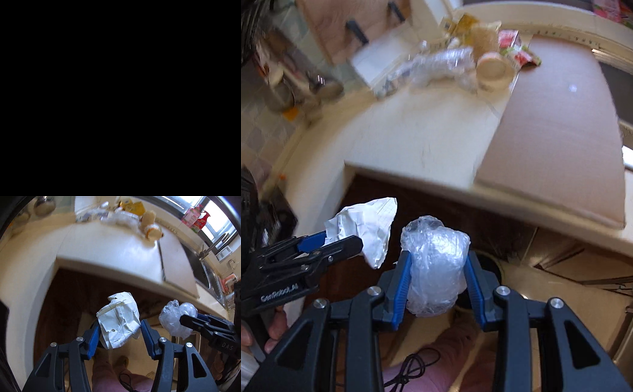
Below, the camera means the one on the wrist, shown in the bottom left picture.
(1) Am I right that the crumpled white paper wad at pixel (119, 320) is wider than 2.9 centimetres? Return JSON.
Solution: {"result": true}
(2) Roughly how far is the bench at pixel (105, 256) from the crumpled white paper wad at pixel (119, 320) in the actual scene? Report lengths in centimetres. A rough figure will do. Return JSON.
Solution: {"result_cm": 15}
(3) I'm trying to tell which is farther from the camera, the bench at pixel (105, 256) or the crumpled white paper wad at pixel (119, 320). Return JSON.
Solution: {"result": "bench"}
